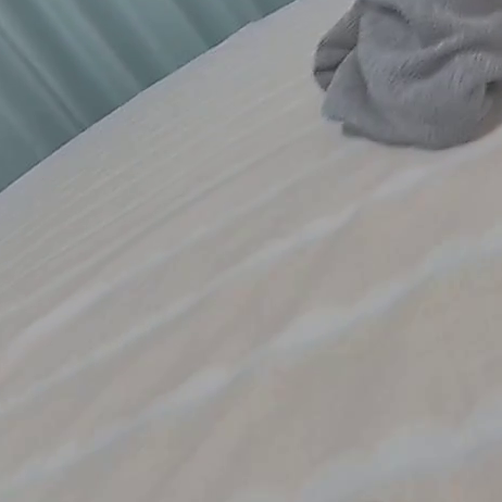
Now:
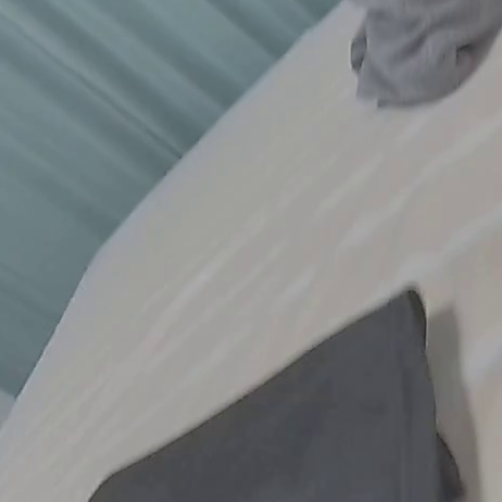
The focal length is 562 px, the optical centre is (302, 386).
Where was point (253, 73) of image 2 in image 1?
[183, 54]
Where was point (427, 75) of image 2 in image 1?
[443, 111]
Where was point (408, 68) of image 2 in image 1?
[416, 94]
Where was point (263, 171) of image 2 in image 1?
[171, 177]
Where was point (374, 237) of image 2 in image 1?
[337, 349]
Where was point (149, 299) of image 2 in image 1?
[0, 310]
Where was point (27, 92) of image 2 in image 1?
out of view
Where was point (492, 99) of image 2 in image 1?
out of view
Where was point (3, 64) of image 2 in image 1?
out of view
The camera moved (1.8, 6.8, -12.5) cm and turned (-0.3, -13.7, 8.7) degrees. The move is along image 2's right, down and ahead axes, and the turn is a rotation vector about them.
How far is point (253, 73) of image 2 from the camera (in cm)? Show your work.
Same point in image 1: (183, 54)
Lens distortion: too large to triangulate
Depth: about 150.7 cm
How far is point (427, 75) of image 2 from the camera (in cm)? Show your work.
Same point in image 1: (443, 111)
Lens distortion: too large to triangulate
Depth: about 35.7 cm
